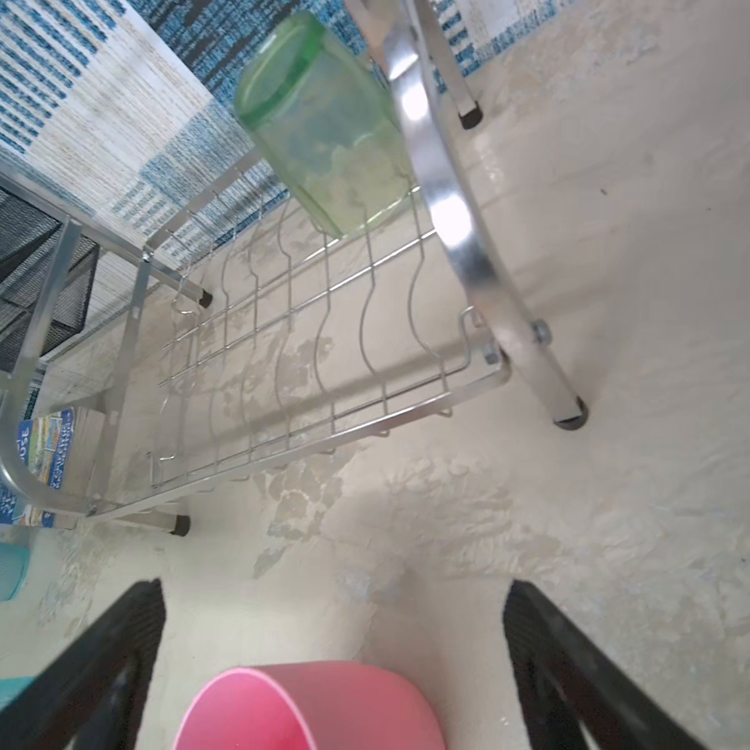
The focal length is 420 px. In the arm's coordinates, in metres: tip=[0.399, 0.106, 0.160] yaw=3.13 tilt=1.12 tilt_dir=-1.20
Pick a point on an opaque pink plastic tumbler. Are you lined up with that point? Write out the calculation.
Opaque pink plastic tumbler: pixel (304, 709)
Where the gripper would land if lowered vertically: (520, 619)
Error right in the image: about -0.045 m
Error up in the image: about -0.024 m
Image right, in the arm's axes = (cos(yaw), sin(yaw)) = (cos(3.13), sin(3.13)) = (-1.000, 0.012)
Image up, in the arm's axes = (-sin(yaw), cos(yaw)) = (-0.012, -1.000)
Move = error right * image right + error up * image up = -0.045 * (-1.000, 0.012) + (-0.024) * (-0.012, -1.000) = (0.045, 0.023) m
New position = tip + move = (0.399, 0.106) + (0.045, 0.023) = (0.444, 0.129) m
Distance to move = sqrt(0.045^2 + 0.023^2) = 0.051 m
Lined up (within 0.02 m)? 0.051 >= 0.02, so no
